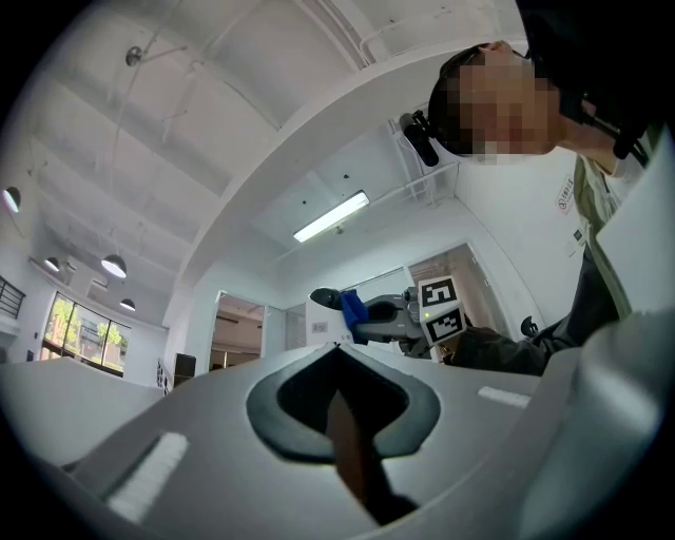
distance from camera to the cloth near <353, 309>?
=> about 0.26 metres
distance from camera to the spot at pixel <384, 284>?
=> about 2.65 metres
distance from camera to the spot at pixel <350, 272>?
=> about 3.02 metres
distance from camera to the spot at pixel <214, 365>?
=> about 2.90 metres
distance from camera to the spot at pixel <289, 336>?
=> about 3.16 metres
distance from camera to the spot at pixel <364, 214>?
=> about 3.31 metres
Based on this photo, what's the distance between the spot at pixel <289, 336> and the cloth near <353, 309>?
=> about 3.39 metres
